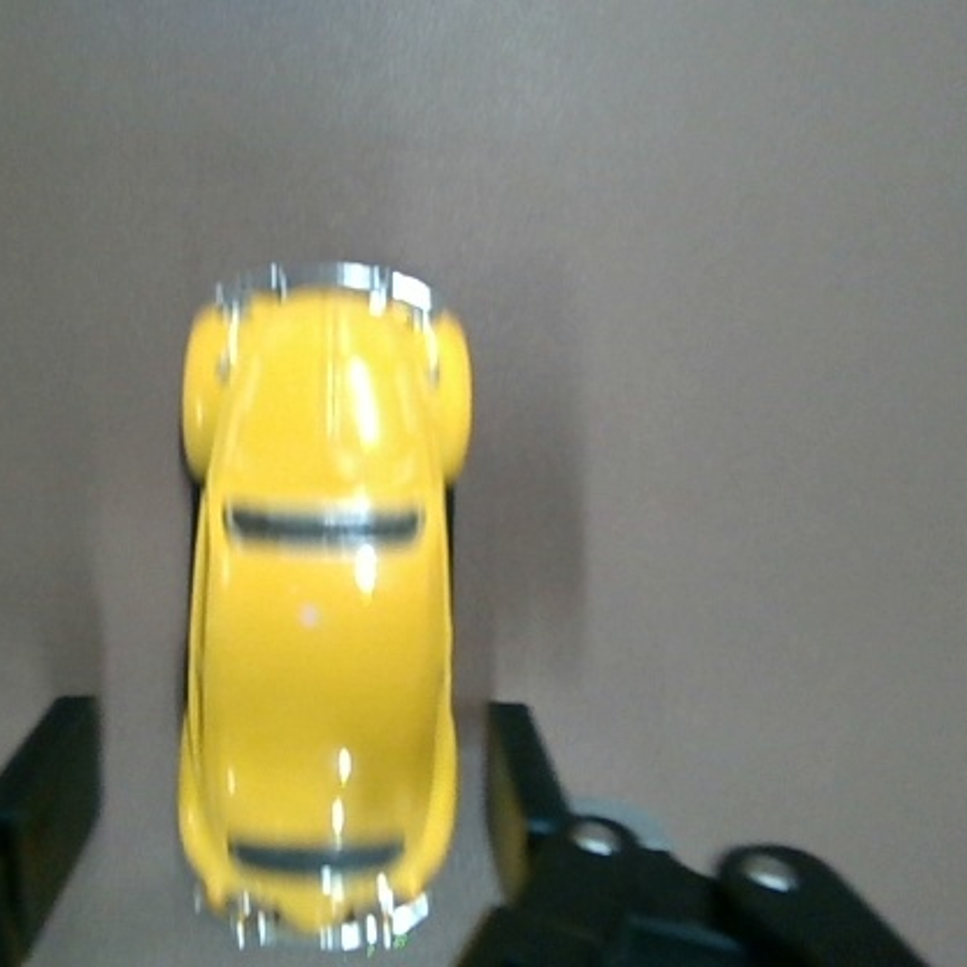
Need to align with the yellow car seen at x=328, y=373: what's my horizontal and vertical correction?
6 millimetres right and 69 millimetres up in the gripper's frame.
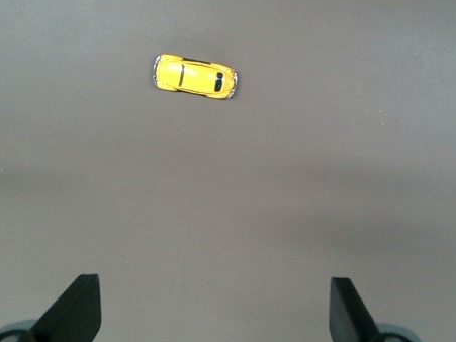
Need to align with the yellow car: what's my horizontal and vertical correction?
73 millimetres left and 110 millimetres up in the gripper's frame.
